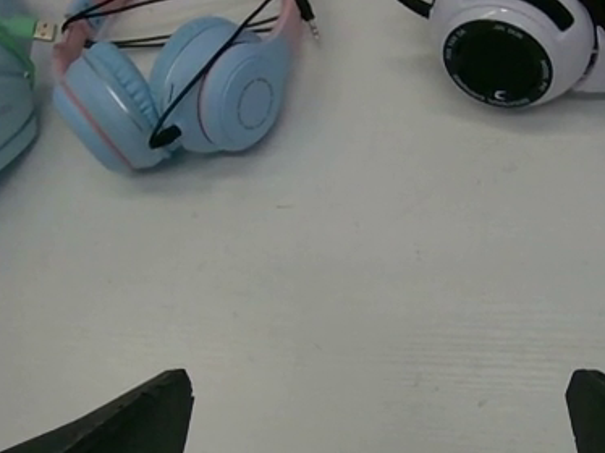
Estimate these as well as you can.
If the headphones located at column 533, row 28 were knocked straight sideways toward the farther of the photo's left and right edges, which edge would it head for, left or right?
left
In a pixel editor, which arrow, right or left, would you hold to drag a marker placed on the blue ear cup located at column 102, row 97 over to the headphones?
right
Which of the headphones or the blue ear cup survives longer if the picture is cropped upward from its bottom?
the headphones
